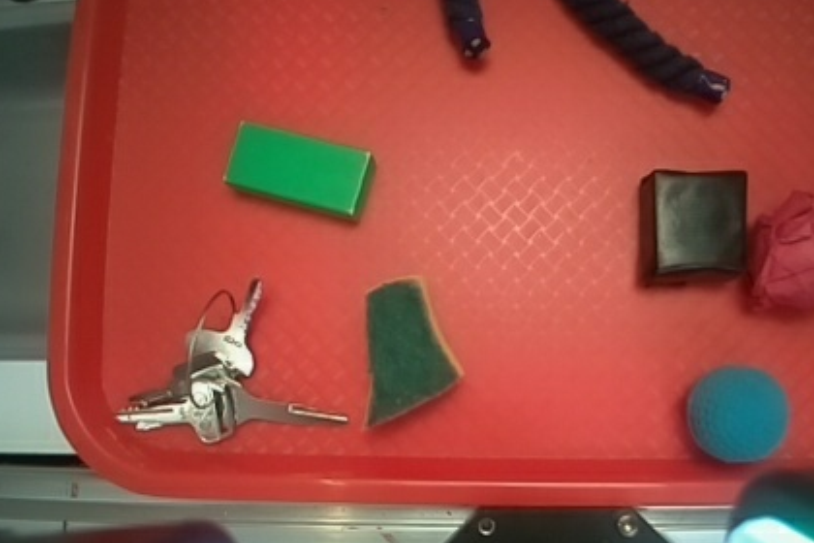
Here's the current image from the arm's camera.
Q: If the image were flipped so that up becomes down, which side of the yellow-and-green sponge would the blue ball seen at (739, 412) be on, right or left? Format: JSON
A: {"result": "right"}
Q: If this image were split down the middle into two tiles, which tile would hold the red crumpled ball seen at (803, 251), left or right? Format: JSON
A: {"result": "right"}
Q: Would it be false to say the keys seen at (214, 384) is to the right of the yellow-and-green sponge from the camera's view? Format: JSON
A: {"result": "yes"}
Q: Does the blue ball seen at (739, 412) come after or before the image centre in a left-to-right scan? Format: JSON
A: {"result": "after"}
